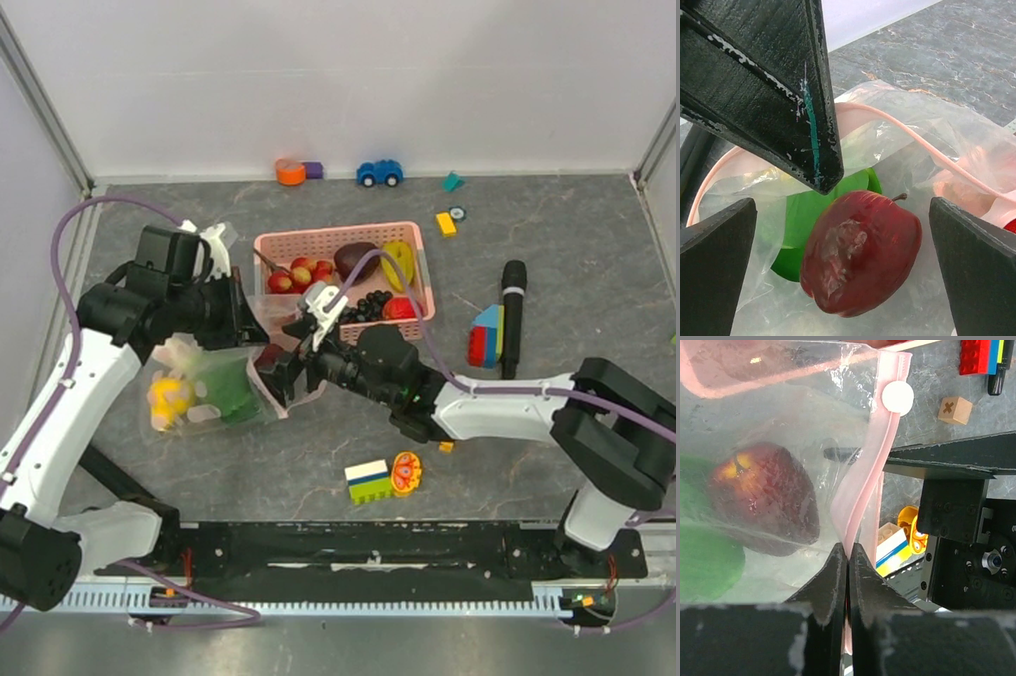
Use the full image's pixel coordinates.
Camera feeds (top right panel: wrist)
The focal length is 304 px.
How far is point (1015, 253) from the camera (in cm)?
7.9
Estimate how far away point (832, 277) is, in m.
0.178
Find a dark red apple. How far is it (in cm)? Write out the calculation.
Pixel: (862, 252)
Edge pixels: (832, 312), (886, 196)
Size in the image = √((886 - 832)² + (312 - 196)²) = 128 px
True size ≈ 7.8 cm
Distance from the camera = focal length · true size / size in the image = 304 · 7.8 / 128 = 18.5 cm
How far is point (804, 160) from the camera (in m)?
0.110
